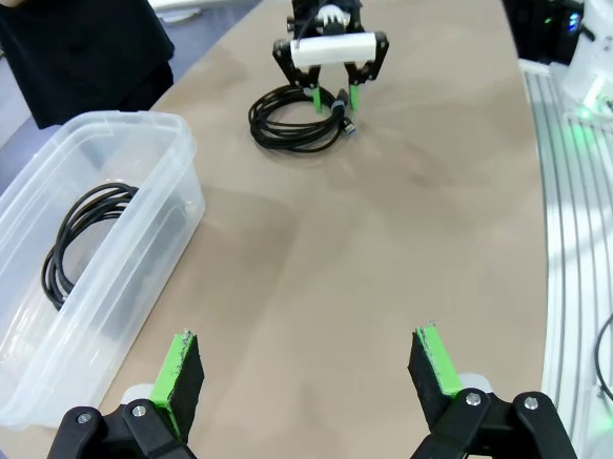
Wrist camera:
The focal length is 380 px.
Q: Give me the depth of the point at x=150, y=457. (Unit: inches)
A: 2.8
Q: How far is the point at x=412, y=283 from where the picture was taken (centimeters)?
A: 34.2
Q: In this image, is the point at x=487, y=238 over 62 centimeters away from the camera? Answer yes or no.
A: No.
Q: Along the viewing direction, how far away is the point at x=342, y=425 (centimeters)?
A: 27.3
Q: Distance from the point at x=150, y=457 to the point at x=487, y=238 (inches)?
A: 14.4
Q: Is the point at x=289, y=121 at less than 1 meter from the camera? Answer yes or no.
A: Yes.
